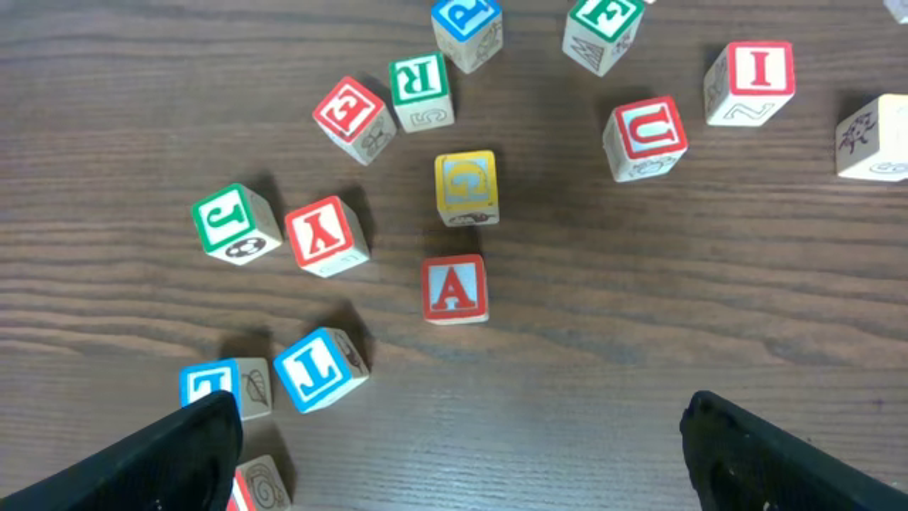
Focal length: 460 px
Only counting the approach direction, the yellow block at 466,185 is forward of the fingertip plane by 15.1 centimeters.
